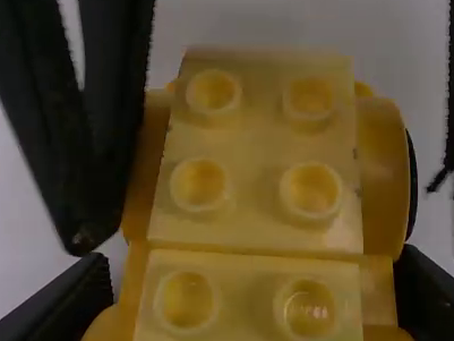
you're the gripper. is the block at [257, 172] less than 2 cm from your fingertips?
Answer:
no
